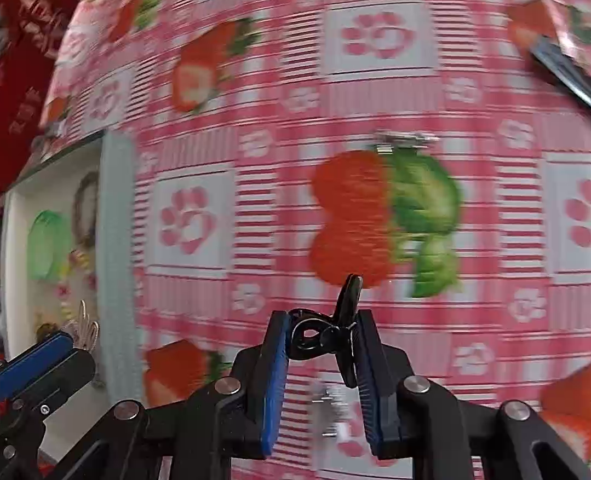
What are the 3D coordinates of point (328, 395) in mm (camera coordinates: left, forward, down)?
(-18, 173, 87)

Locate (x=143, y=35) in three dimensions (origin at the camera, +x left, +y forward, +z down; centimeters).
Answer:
(15.7, 27.0, -20.5)

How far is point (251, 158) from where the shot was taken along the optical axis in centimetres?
20.5

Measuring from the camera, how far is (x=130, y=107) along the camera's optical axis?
25.7cm

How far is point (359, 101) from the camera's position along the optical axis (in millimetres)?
186

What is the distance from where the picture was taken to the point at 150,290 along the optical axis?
22.3 centimetres

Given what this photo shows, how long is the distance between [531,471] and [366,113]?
186mm

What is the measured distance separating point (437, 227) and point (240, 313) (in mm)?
122

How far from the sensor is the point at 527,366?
0.14 m

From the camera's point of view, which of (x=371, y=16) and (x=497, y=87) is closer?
(x=497, y=87)

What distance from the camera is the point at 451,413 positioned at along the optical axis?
0.06 meters

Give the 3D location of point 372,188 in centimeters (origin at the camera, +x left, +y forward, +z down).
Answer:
(-4.2, 17.8, -2.8)

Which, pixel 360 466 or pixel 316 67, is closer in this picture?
pixel 360 466

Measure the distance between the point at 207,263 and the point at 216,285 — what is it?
0.59 inches

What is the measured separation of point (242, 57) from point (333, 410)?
0.793 ft

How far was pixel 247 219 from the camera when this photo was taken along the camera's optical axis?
201mm

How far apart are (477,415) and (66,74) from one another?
0.50 meters

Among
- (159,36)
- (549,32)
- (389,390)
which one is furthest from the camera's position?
(159,36)

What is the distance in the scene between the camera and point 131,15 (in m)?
0.29

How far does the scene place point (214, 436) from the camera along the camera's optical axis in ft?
0.20

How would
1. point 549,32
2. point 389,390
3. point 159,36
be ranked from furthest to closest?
point 159,36, point 549,32, point 389,390

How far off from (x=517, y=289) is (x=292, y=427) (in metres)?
0.15

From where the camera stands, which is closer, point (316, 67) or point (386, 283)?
point (386, 283)
